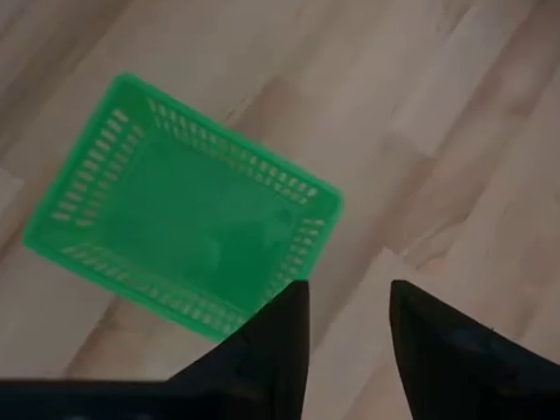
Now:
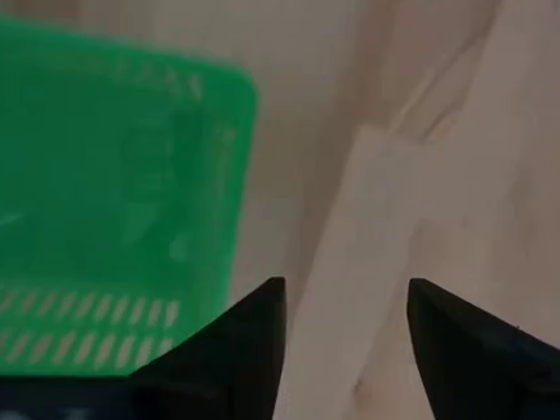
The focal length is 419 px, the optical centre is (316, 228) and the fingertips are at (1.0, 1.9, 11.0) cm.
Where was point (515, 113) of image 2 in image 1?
[476, 272]
